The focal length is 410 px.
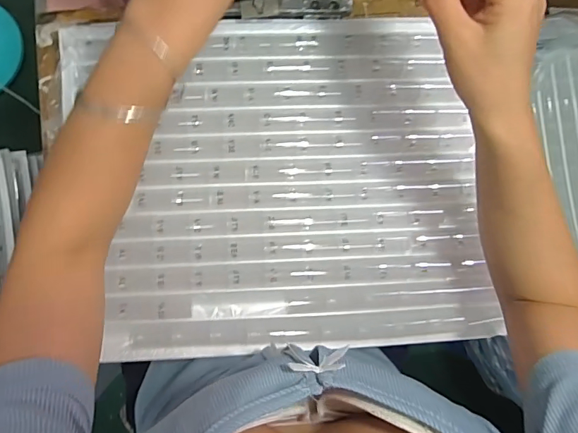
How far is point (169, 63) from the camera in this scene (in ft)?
0.772

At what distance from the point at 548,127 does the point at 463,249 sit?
42.4cm

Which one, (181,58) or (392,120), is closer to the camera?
(181,58)

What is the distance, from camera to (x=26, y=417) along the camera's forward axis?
0.673ft

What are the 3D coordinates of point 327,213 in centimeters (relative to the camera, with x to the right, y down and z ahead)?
(3.8, -0.6, 43.4)

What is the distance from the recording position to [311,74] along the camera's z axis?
42.6cm

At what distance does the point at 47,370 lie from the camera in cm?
21.9

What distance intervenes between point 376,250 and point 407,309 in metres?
0.069

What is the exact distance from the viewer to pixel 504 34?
0.248 metres

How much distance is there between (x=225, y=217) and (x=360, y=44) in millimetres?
233

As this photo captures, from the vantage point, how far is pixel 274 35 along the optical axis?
41.9 centimetres

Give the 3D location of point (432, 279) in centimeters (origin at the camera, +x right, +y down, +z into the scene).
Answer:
(14.6, 6.2, 45.1)

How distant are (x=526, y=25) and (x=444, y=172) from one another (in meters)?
0.215

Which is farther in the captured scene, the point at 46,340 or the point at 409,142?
the point at 409,142

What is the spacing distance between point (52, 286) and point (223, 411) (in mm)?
129

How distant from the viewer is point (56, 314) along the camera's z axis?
0.252 m

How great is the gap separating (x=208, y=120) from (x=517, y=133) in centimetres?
27.3

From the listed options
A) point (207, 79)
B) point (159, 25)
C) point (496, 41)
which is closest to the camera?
point (159, 25)

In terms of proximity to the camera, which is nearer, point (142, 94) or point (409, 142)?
point (142, 94)

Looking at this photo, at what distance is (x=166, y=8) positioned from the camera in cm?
22.3

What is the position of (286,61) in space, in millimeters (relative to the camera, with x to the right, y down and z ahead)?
(-3, -165, 421)

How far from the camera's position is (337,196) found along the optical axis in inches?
17.15

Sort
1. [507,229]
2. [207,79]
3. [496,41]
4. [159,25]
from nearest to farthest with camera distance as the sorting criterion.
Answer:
[159,25]
[496,41]
[507,229]
[207,79]
